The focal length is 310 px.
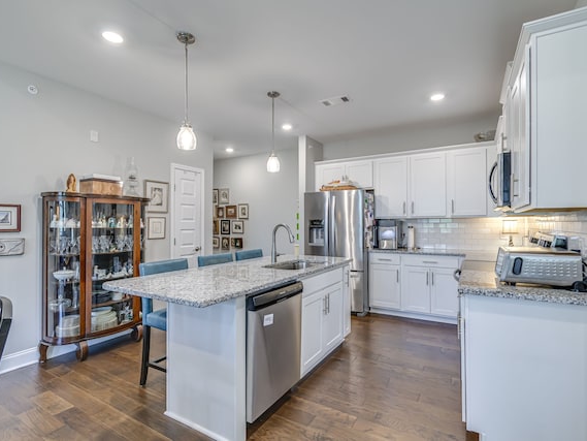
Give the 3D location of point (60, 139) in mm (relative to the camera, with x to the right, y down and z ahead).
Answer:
(-2326, -802, 3106)

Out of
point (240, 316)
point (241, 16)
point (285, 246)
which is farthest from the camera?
point (285, 246)

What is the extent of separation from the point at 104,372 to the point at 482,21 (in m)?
4.06

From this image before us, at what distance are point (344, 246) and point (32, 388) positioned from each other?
3.56m

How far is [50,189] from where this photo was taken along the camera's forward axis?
3031mm

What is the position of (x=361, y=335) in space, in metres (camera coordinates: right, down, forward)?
(0.79, 1.33, 3.63)

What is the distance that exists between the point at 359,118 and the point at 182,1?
2.75 m

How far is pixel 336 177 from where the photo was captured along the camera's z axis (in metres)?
4.97

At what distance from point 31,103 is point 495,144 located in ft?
16.0

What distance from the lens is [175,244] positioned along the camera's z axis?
4.29 meters

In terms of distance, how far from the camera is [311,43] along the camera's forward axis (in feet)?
8.17

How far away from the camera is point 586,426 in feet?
4.96

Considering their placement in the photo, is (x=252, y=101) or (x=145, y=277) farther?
(x=252, y=101)

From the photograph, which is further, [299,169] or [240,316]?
[299,169]

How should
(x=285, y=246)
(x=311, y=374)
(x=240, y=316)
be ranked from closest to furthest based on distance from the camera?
(x=240, y=316)
(x=311, y=374)
(x=285, y=246)

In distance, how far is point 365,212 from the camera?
439 centimetres

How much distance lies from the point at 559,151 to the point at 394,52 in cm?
157

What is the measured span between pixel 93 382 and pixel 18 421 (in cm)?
53

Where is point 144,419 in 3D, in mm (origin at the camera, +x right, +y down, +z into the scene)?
(-976, 1308, 2050)

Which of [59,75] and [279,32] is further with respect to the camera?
[59,75]

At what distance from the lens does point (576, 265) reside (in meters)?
1.65

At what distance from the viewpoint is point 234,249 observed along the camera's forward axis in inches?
256

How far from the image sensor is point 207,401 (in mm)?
1895
